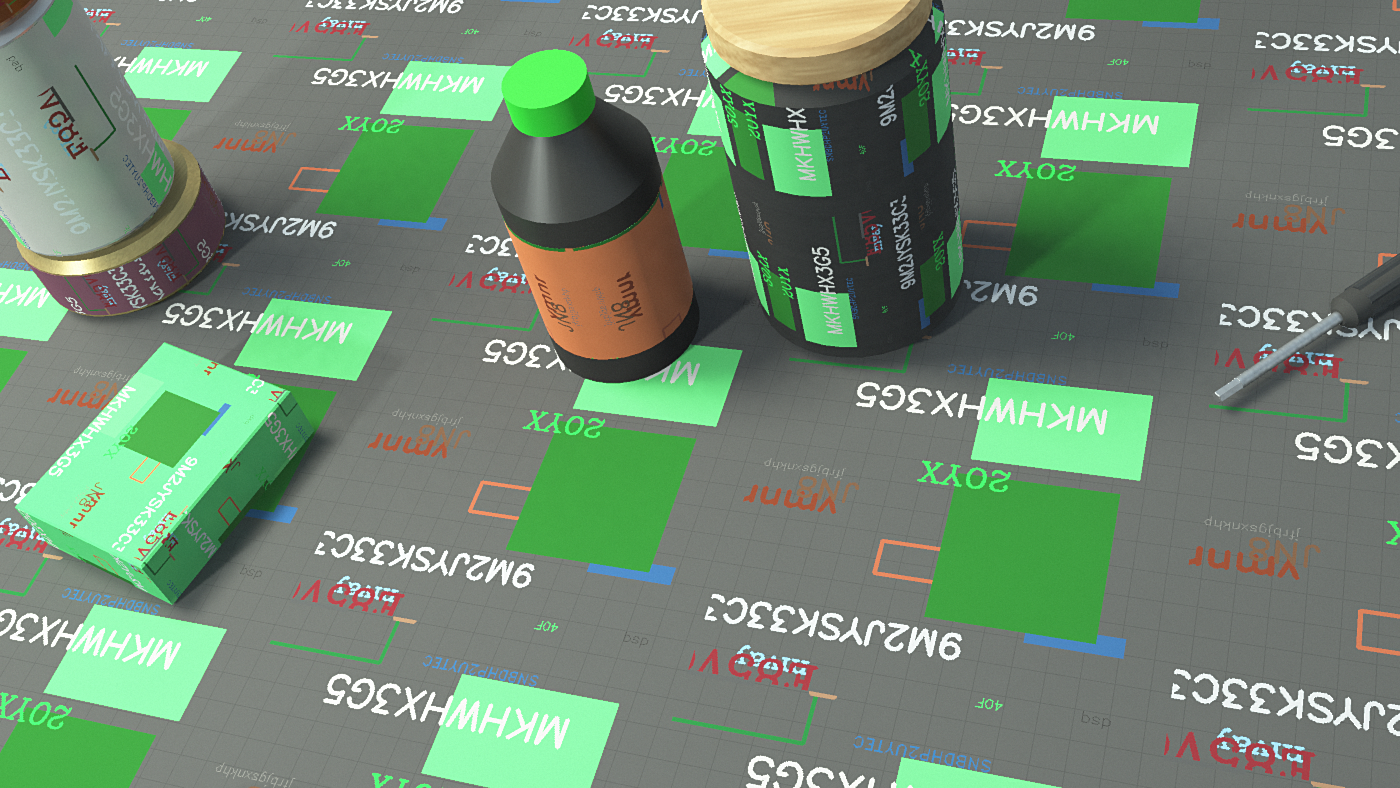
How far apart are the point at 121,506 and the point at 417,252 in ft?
0.56

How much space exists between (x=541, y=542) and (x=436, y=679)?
2.48 inches

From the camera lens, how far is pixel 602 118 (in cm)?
55.0

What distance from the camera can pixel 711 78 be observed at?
0.53m

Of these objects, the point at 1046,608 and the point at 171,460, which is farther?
the point at 171,460

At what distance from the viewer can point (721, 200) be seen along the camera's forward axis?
2.209 ft

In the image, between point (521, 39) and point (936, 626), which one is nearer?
point (936, 626)

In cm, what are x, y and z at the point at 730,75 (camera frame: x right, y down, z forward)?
(1.0, -10.4, 51.6)

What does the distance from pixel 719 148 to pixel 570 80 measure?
6.53 inches

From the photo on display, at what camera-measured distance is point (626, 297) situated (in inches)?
23.01

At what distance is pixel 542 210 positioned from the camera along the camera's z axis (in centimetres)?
55.2

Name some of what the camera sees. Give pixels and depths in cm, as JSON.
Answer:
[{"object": "box", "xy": [167, 471], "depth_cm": 59.8}]

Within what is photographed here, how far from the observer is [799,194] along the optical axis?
1.757 ft

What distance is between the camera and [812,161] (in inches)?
20.52

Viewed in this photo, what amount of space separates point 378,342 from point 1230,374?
1.104 ft

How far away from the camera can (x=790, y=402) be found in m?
0.60

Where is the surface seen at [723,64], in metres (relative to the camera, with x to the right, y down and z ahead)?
(0.008, -0.108, 0.518)

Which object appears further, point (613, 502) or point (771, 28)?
point (613, 502)
